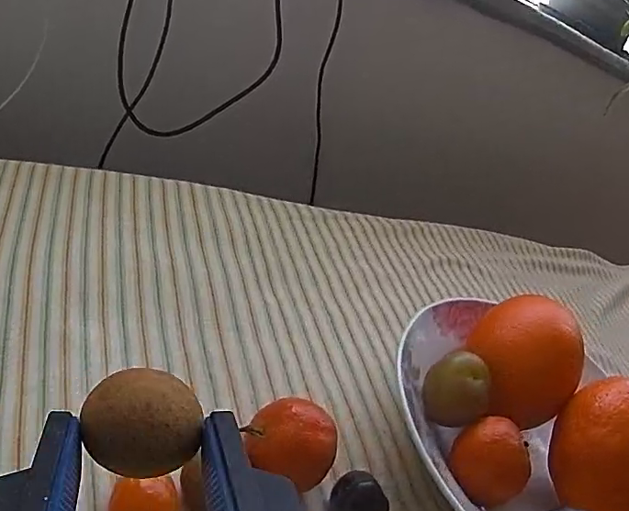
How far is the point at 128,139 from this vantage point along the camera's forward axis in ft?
1.52

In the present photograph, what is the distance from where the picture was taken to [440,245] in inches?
16.93

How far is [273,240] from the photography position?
34.8 centimetres

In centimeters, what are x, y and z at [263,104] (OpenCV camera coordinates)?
(-4.2, -13.6, 49.6)

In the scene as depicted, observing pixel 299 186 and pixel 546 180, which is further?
pixel 546 180

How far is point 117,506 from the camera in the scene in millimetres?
164

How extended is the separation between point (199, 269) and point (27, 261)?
0.09 meters

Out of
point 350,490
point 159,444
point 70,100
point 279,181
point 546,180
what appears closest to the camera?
point 159,444

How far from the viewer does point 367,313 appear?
12.88 inches

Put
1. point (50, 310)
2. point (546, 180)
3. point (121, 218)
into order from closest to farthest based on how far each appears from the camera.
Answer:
point (50, 310) < point (121, 218) < point (546, 180)

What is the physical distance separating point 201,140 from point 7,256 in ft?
0.88

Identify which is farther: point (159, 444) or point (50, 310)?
point (50, 310)

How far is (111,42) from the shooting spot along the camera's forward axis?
414mm

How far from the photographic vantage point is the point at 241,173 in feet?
1.75

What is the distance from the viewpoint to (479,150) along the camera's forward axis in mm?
607

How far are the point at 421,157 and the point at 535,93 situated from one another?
16.2cm

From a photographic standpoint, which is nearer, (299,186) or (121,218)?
(121,218)

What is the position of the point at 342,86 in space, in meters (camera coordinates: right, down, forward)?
(0.031, -0.155, 0.513)

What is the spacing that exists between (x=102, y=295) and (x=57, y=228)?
0.06 metres

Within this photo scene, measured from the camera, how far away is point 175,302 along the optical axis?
275 mm

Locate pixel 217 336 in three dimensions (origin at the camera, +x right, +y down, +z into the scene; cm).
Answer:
(-4.6, 3.9, 26.8)

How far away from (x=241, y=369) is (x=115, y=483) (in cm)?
8.6

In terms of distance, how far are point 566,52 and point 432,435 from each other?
509 millimetres
